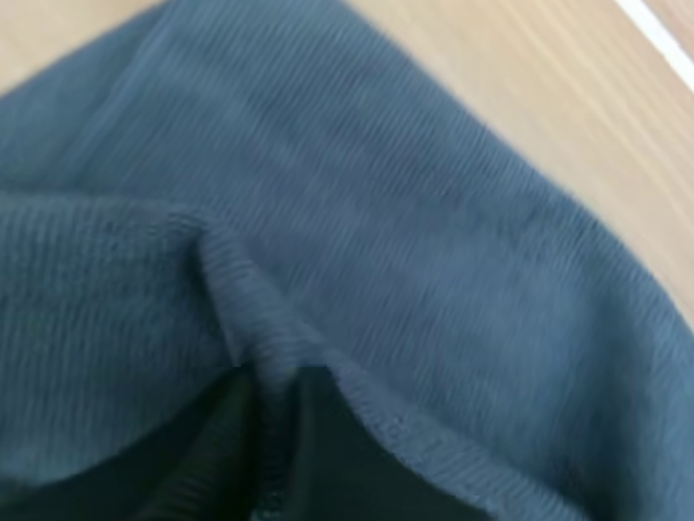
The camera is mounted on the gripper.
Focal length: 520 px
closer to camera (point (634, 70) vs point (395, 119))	point (395, 119)
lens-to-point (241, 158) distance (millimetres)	153
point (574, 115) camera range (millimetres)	210
